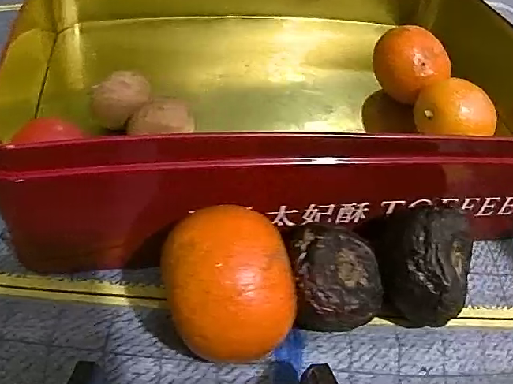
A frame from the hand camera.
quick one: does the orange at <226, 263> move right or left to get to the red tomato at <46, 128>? left
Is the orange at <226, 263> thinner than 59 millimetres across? yes
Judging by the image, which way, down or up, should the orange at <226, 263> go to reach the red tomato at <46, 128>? up
